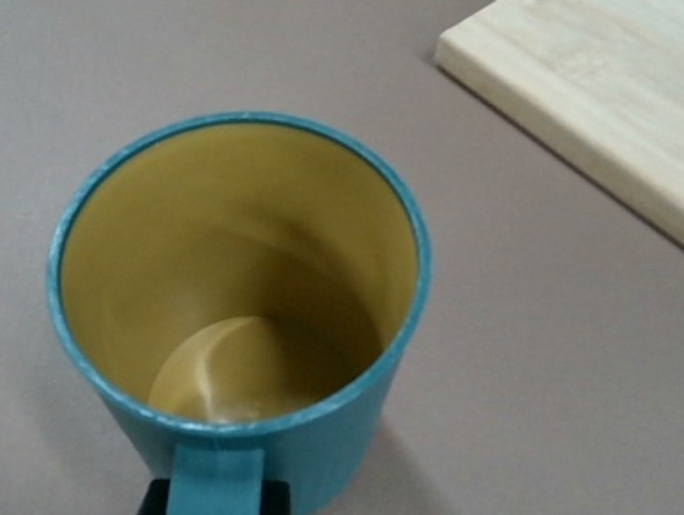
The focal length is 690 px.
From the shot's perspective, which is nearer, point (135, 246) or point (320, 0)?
point (135, 246)

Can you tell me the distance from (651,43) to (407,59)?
106mm

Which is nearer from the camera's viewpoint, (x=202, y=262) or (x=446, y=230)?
(x=202, y=262)

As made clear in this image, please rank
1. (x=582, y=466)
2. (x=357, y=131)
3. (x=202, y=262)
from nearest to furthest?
(x=202, y=262)
(x=582, y=466)
(x=357, y=131)

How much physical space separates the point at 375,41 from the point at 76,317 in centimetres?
23.8

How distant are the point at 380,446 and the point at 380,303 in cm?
6.5

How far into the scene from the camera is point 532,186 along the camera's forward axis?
0.295 m

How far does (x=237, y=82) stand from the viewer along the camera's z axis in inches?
12.61

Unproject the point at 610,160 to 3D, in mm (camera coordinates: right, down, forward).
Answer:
(106, -38, 288)

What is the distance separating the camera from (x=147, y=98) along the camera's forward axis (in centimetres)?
31.1

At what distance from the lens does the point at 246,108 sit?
1.021ft

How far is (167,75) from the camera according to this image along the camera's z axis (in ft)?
1.054

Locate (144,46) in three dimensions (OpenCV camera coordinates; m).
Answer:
(-0.097, -0.103, 0.331)

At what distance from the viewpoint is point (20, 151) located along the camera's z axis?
11.41 inches

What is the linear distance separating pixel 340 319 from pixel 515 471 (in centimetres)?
7.6

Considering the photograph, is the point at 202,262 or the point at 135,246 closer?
the point at 135,246

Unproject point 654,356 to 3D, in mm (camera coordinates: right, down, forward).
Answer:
(109, 35, 254)

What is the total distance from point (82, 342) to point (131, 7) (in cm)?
25.4

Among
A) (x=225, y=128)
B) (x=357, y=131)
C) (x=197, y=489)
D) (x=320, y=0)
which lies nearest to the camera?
(x=197, y=489)

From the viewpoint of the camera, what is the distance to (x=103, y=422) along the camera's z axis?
0.737 ft

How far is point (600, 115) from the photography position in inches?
11.74

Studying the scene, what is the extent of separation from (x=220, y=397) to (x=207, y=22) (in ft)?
0.674

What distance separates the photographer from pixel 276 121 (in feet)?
0.546
